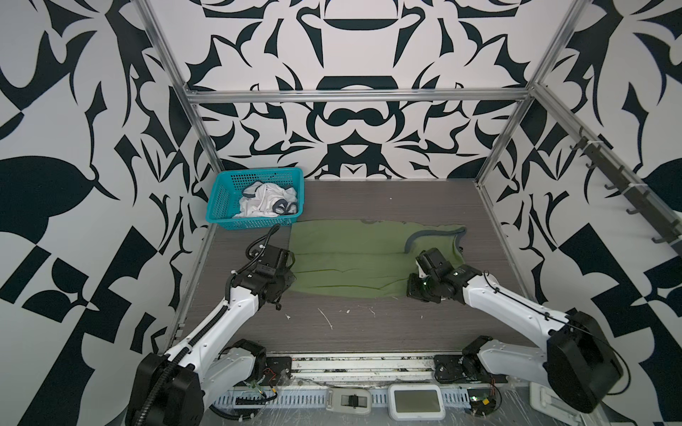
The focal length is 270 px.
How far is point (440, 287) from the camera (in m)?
0.635
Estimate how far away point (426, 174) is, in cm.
125.9
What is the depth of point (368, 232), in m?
1.043
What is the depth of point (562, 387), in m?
0.435
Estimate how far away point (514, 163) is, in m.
1.052
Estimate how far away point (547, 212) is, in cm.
88.1
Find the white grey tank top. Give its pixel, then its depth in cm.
(258, 199), 103.5 cm
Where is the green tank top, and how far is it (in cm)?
(342, 258), 96.2 cm
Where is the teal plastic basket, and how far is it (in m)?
(247, 199), 1.077 m
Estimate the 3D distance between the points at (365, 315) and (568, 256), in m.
0.634
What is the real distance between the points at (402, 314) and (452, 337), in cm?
15.6
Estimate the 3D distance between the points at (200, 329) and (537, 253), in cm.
102.5
